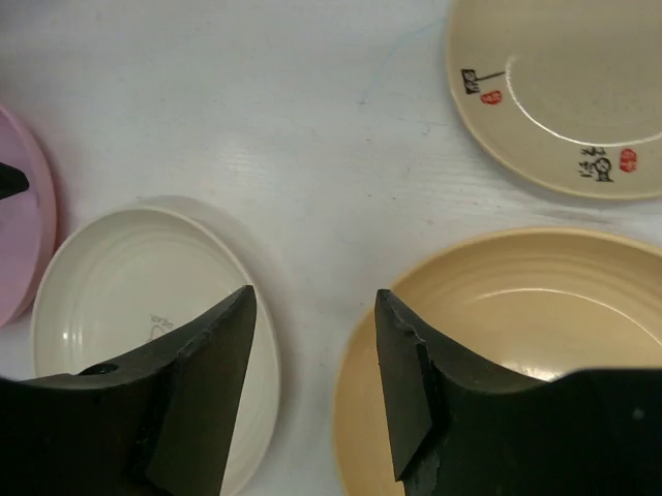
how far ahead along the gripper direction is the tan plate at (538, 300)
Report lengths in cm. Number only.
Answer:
2.6
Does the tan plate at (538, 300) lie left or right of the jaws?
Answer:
right
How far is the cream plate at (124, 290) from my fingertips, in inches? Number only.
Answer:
7.7
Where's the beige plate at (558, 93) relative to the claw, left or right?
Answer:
right
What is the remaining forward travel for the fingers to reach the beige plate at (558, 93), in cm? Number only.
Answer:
10.0
